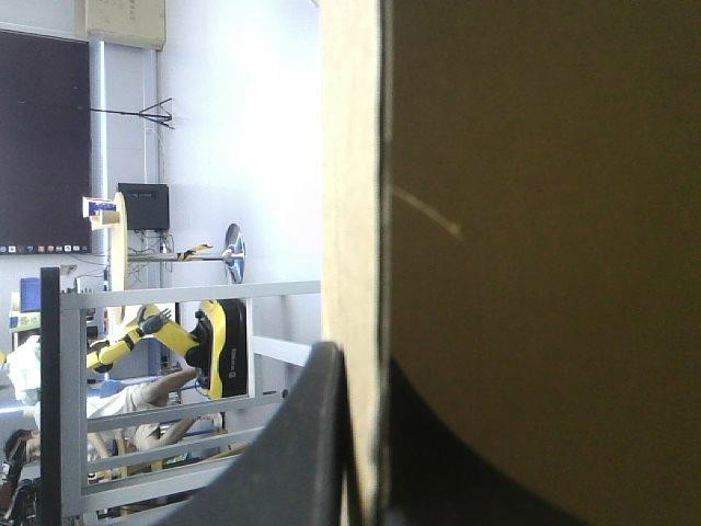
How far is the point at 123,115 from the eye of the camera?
420.4 centimetres

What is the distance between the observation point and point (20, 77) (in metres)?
4.047

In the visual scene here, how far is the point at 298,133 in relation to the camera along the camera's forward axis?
2048 mm

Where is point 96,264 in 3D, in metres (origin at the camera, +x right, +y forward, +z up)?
(-1.883, 4.127, -0.216)

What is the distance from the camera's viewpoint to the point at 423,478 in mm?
67

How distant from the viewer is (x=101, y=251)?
415.0 cm

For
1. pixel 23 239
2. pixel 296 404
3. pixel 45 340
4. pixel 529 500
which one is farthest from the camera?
pixel 23 239

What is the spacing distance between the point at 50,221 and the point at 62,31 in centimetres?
145.7

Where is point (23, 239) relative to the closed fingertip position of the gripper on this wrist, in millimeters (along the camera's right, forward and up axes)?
(-2341, 3853, 7)

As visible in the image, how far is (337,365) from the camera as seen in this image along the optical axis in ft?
0.334

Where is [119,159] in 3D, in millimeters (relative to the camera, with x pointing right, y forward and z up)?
(-1732, 4179, 588)

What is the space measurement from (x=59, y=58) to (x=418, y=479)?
483.4 cm

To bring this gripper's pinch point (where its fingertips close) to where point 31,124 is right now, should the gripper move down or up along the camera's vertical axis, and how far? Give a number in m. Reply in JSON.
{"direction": "up", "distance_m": 0.859}

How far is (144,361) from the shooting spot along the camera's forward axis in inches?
121.76

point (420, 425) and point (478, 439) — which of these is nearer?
point (420, 425)

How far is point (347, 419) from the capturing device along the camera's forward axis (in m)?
0.094

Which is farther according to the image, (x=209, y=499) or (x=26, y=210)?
(x=26, y=210)

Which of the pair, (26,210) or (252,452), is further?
(26,210)

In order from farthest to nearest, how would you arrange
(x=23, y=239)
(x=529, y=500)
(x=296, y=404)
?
(x=23, y=239), (x=296, y=404), (x=529, y=500)

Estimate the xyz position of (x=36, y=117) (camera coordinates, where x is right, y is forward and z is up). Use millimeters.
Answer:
(-2296, 4066, 880)

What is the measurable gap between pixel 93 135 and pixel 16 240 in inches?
37.38

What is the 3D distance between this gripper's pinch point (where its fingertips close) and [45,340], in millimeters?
945

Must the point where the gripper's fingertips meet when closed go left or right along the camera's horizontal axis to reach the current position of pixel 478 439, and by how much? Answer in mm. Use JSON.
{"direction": "right", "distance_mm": 25}

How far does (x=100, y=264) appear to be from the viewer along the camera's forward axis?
4137mm

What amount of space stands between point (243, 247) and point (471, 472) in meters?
2.513

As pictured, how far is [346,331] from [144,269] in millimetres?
3737

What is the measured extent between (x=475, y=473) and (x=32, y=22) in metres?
4.937
